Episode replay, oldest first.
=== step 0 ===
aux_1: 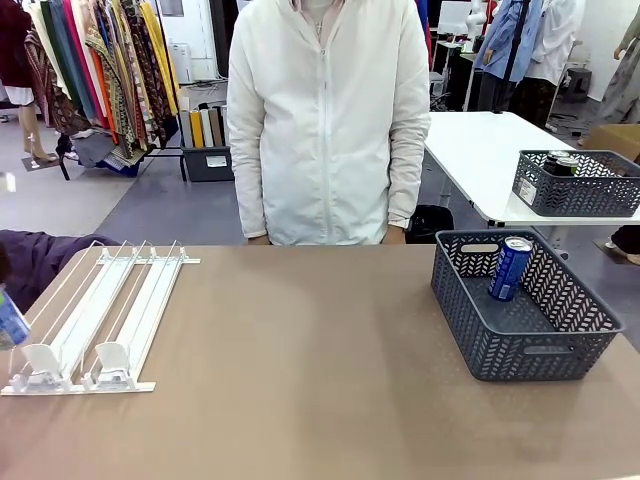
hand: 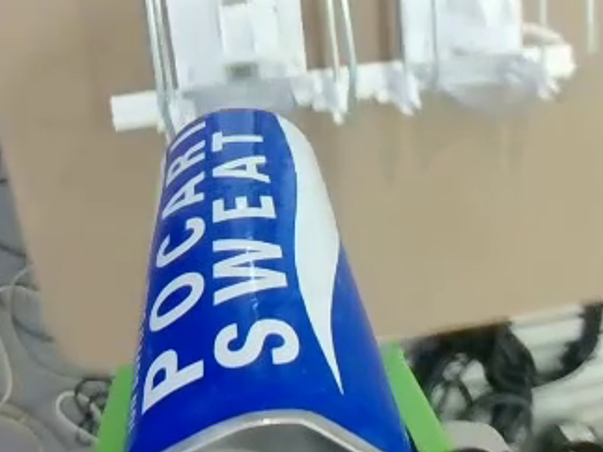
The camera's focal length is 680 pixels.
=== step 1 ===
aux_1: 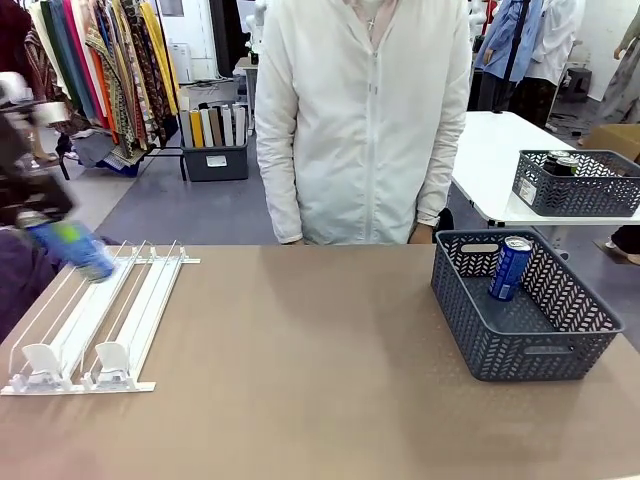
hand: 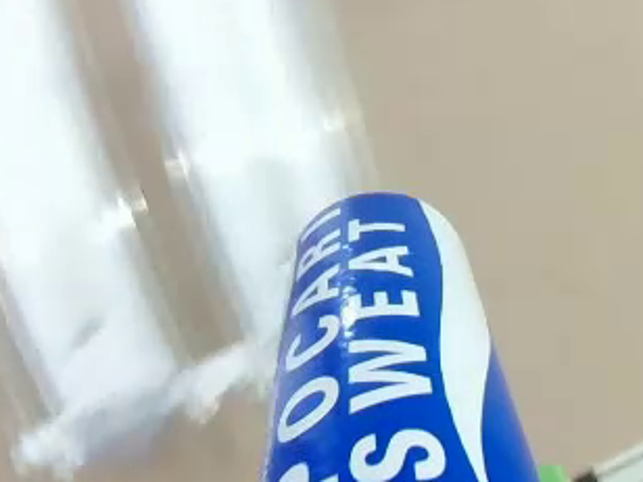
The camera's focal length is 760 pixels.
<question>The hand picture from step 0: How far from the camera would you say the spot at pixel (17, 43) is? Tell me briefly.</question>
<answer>Roughly 0.318 metres.</answer>
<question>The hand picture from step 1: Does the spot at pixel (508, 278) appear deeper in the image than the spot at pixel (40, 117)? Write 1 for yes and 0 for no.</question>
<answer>1</answer>
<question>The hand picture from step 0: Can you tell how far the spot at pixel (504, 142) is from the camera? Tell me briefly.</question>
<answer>About 0.375 metres.</answer>
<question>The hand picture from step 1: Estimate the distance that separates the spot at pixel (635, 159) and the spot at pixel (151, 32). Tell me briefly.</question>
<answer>0.300 metres</answer>
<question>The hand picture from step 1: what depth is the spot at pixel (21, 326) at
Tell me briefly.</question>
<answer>Around 0.394 metres.</answer>
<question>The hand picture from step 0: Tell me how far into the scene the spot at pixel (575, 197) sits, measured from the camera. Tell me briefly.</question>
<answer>Close to 0.397 metres.</answer>
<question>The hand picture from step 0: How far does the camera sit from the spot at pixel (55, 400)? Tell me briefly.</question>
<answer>Looks like 1.469 metres.</answer>
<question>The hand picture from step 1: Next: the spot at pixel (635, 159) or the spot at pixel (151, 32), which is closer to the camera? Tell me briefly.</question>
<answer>It's the spot at pixel (151, 32).</answer>
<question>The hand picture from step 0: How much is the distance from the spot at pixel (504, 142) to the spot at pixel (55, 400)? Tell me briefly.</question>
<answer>Roughly 1.367 metres.</answer>
